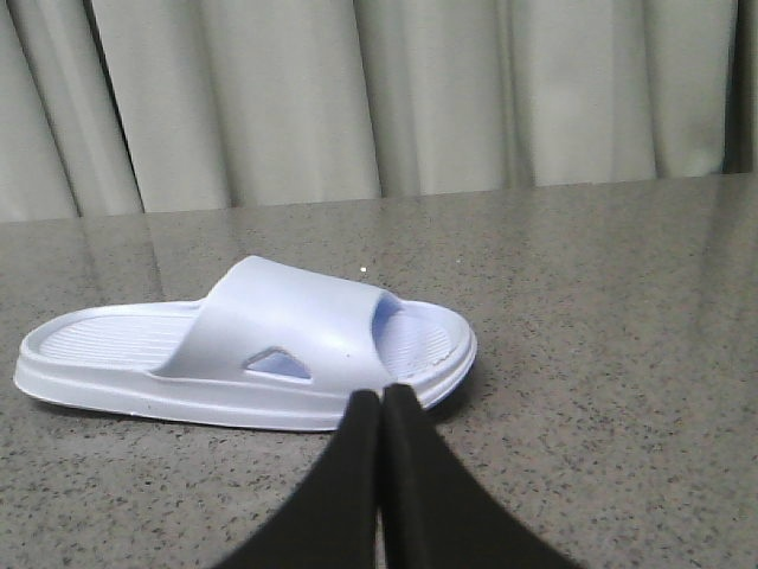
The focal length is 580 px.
Along the tool axis, the triangular cutout near x=278, y=362 sits beyond the tool tip by 13.5 cm.
I need to move sideways to line up with the triangular cutout near x=278, y=362, and the move is 4.6 cm left.
